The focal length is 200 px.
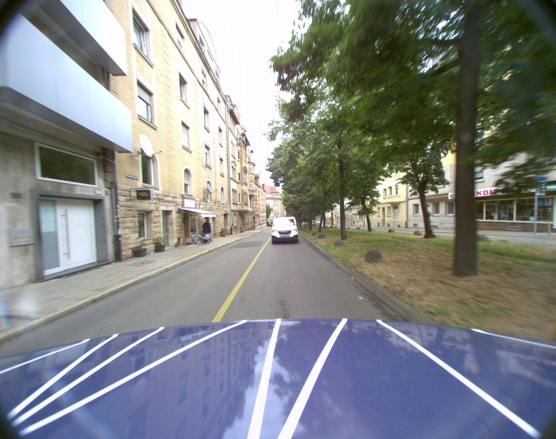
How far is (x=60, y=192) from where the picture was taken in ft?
19.2

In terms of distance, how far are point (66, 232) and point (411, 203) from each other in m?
33.9

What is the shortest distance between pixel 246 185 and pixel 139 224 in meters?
20.6

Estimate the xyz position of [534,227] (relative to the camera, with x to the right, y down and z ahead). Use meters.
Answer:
(16.69, 0.37, 12.75)

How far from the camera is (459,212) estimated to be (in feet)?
12.1

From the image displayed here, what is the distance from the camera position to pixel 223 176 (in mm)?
22207

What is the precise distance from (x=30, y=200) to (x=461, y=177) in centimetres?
992

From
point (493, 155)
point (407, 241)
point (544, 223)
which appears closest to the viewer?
point (493, 155)

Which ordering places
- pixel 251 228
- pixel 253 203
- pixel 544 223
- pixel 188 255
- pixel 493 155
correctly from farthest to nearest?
1. pixel 253 203
2. pixel 251 228
3. pixel 544 223
4. pixel 188 255
5. pixel 493 155

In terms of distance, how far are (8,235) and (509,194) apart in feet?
34.9

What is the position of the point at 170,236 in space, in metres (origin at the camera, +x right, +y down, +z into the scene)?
(-6.62, 0.90, 11.88)

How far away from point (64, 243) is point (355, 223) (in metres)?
53.3

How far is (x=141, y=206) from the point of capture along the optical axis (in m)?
9.23

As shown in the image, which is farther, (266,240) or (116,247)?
(266,240)

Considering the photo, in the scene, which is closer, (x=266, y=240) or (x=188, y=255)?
(x=188, y=255)

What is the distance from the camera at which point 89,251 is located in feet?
22.9

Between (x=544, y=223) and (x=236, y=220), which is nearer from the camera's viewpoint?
(x=544, y=223)

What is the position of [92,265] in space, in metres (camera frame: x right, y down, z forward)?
(-6.76, 1.60, 7.07)

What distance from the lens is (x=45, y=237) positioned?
5690 mm

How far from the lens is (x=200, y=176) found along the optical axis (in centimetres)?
1595

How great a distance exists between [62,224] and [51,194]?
38.9 inches

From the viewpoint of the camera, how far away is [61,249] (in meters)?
6.10

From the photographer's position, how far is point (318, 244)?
37.0ft
